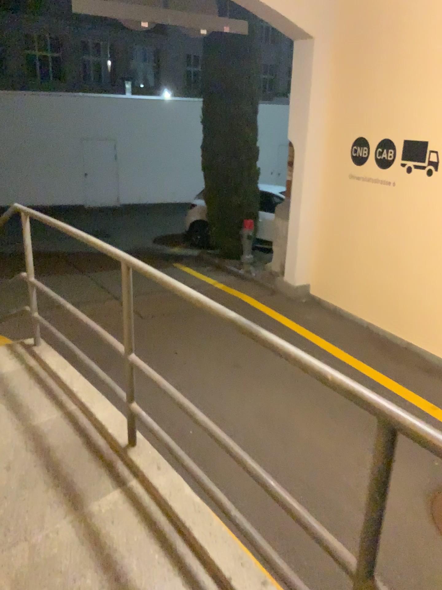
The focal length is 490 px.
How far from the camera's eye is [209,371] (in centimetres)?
492

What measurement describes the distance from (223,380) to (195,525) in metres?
2.87

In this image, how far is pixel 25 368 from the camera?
302 centimetres

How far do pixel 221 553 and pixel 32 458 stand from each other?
98 cm

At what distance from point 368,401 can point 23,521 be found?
4.98ft

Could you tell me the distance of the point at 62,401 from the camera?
268cm

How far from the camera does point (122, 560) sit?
1.73 meters

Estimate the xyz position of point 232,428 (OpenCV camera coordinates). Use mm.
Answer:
(102, 1150, 4062)

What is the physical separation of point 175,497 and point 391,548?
174 cm

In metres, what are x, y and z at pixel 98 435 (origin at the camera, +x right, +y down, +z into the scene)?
(-0.59, 0.71, 2.40)

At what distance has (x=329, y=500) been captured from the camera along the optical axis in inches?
127

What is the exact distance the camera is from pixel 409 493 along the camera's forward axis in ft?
11.4

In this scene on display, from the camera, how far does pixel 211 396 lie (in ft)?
14.9

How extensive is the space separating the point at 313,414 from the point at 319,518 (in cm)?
120

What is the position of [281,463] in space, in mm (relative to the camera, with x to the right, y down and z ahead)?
(447, 1282, 3633)

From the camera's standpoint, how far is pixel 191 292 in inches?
62.6

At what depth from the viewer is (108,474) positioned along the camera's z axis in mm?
2150
